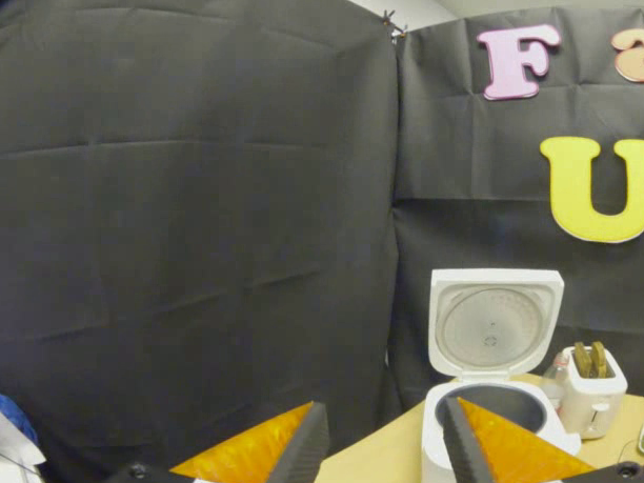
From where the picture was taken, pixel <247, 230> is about 34.2 in away.
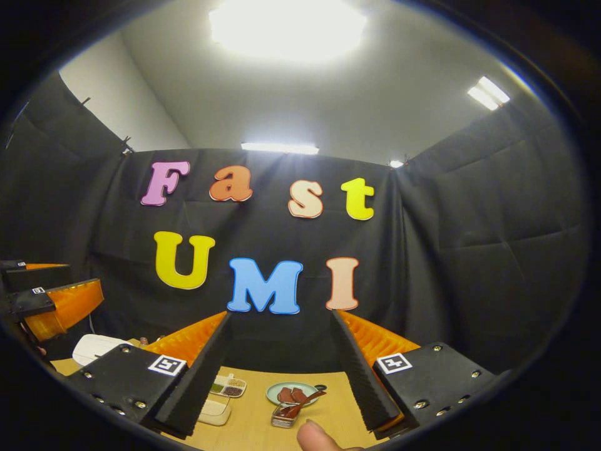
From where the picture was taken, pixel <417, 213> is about 36.2 in away.
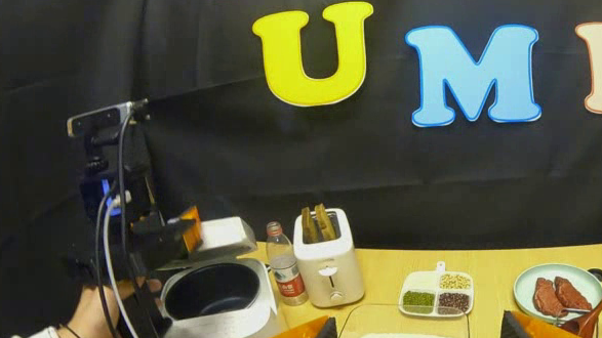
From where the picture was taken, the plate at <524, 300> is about 20.1 in away.
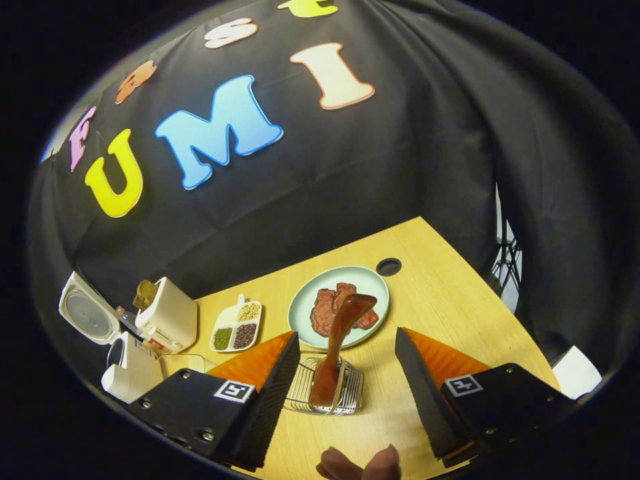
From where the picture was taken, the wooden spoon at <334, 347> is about 8.0 in away.
